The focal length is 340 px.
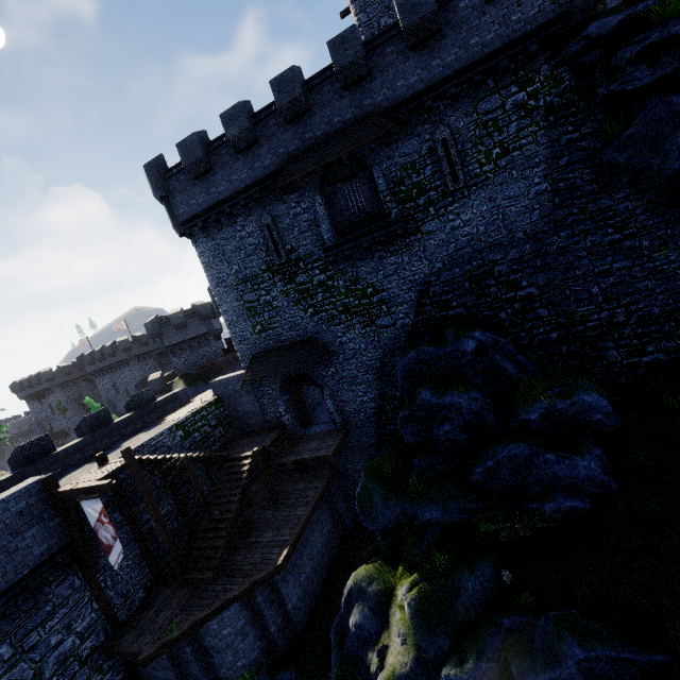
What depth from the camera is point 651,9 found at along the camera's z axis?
10.8 meters

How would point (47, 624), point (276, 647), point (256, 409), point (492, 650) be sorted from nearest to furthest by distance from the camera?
point (492, 650) → point (47, 624) → point (276, 647) → point (256, 409)

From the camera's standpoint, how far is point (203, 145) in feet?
57.9

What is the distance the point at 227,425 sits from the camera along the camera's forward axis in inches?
860

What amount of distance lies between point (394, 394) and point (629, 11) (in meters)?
16.2

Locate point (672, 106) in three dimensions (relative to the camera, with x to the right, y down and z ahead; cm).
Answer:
(1108, -778, 1134)

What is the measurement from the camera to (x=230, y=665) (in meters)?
13.1

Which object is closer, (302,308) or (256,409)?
(302,308)

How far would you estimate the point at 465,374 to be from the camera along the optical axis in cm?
1413

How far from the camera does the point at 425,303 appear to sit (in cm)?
1644

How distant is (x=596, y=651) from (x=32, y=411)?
82.2 meters

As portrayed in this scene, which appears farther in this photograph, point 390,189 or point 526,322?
point 390,189

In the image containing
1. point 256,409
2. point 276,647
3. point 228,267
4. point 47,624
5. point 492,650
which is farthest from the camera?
point 256,409

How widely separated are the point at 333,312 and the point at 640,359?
1327 centimetres

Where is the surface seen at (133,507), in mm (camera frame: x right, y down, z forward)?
(-9331, 7556, 15352)

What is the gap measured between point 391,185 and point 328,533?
61.2ft

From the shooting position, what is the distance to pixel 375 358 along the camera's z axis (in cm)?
1809

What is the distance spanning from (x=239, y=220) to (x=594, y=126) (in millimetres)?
16282

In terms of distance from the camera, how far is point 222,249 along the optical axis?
1939 centimetres

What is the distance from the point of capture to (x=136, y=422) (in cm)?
2012

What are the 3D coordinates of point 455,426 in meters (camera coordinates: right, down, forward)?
(4.51, 3.39, 13.30)

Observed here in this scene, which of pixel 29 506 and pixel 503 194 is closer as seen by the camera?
pixel 29 506

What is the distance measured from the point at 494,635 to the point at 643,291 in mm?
13202
